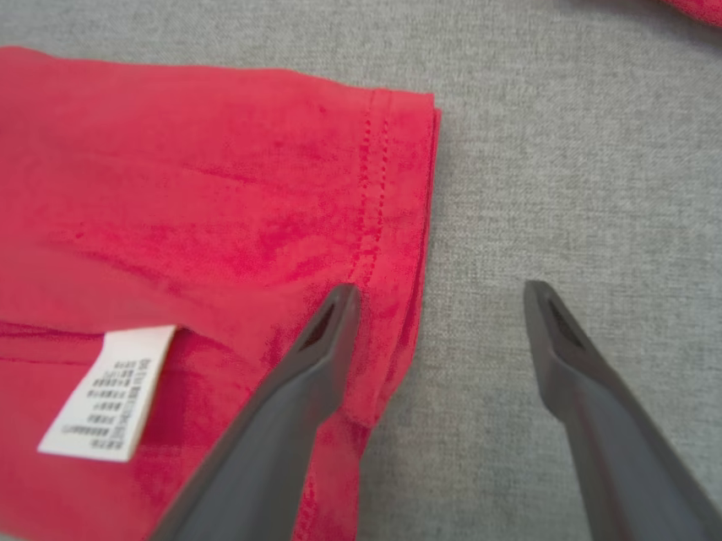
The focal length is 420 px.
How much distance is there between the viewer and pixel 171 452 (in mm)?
112

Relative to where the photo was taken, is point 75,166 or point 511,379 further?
point 75,166

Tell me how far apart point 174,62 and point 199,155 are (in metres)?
0.051

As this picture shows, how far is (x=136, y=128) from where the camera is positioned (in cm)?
12.8

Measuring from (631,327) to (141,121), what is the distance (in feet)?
0.487

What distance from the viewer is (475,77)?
0.124 m

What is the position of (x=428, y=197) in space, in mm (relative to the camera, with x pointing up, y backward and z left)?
(20, -114, -19)

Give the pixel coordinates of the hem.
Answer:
[390,228]

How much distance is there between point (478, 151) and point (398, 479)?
0.095m

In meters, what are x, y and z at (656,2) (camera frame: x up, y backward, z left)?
(0.086, -0.115, -0.094)

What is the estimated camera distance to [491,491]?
106 mm

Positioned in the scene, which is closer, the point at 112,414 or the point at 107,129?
the point at 112,414

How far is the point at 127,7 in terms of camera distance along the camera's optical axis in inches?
6.40

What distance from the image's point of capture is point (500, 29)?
125 mm

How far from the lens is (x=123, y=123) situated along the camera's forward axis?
129mm

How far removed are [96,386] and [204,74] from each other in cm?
8.8

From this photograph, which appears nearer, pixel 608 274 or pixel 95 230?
pixel 608 274

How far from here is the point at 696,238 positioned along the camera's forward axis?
0.328 feet
